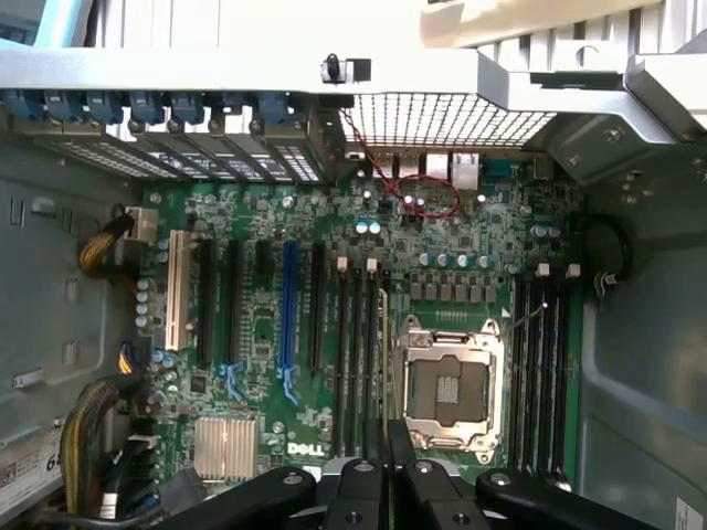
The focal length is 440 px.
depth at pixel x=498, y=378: 30.7 centimeters
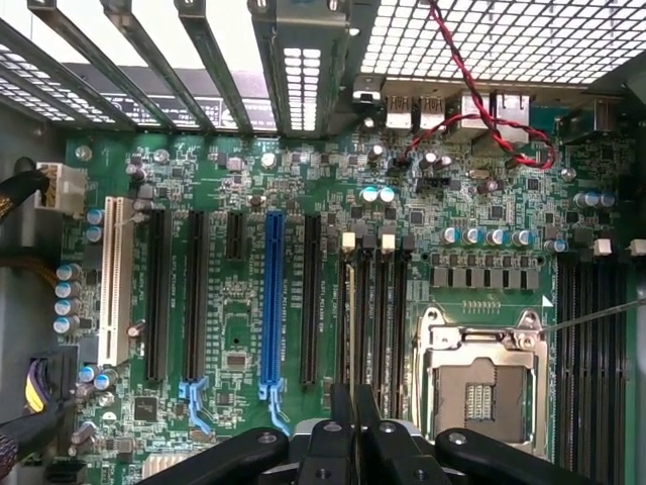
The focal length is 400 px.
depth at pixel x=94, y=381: 20.4 centimeters
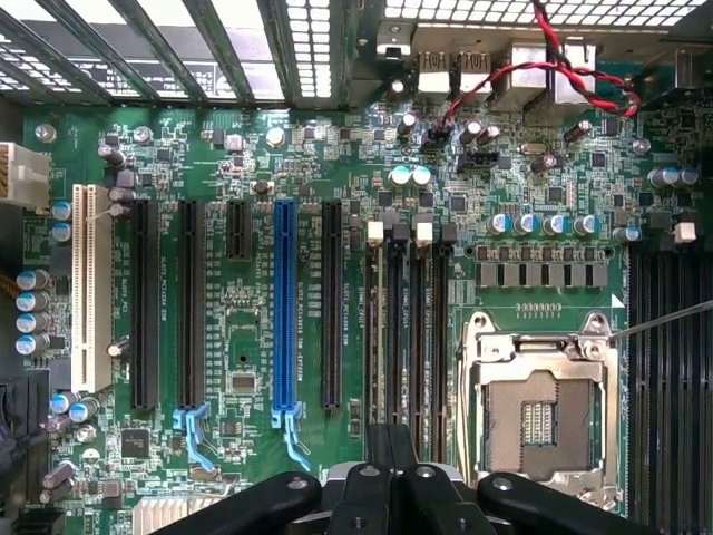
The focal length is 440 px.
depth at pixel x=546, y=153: 20.4 centimeters
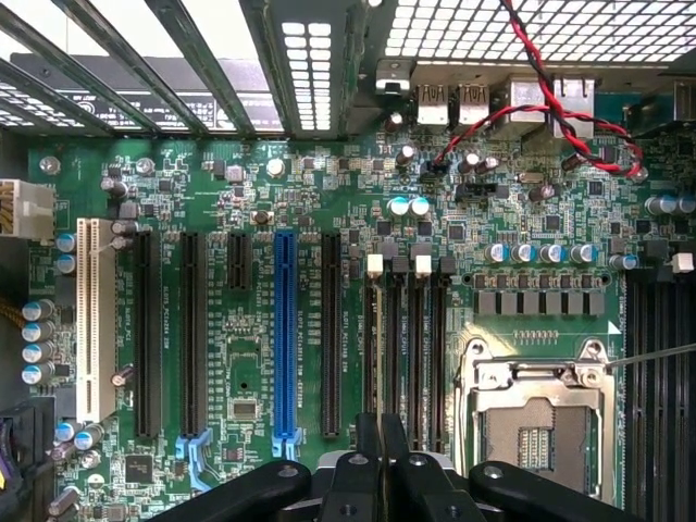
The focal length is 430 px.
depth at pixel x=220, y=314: 19.5 centimeters
